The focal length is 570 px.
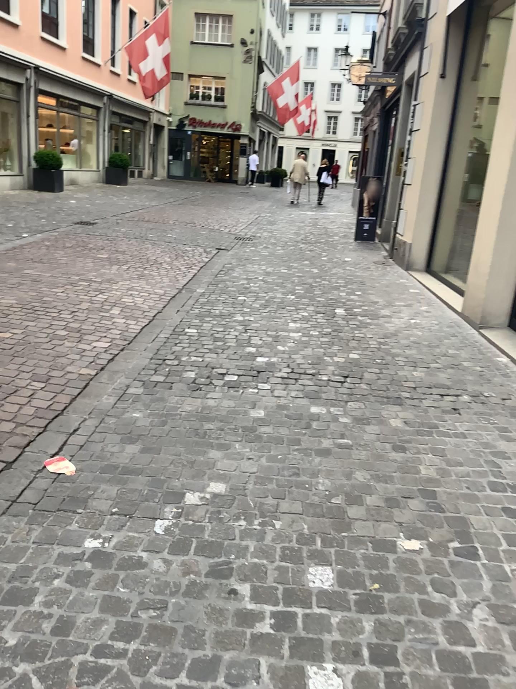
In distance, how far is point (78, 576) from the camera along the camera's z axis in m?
1.92

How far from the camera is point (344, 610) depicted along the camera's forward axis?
1.83 meters

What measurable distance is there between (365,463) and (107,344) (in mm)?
2239

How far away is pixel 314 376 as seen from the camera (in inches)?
153

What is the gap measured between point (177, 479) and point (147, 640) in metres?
0.92

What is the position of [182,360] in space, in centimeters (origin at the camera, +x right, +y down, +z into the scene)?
(-52, 17, 403)

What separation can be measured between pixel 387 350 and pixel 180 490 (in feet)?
8.31

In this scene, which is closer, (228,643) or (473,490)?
(228,643)

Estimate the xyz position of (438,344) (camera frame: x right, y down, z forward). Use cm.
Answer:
(153, 6, 483)

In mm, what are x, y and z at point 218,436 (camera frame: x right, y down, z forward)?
(-205, 517, 2992)

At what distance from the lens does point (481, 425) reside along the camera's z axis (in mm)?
3270

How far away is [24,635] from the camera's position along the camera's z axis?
1669mm

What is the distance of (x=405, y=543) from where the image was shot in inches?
85.8

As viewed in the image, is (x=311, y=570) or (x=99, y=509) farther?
(x=99, y=509)

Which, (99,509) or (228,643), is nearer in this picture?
(228,643)

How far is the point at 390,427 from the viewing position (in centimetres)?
317

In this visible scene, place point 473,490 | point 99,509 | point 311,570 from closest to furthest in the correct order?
point 311,570, point 99,509, point 473,490

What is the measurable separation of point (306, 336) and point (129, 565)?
9.84 feet

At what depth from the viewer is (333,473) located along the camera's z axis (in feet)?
8.75

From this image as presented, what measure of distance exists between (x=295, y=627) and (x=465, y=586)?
2.08 feet

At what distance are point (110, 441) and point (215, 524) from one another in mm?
868

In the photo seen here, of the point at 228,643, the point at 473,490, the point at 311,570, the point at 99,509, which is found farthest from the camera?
the point at 473,490

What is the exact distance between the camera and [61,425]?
3.00 metres
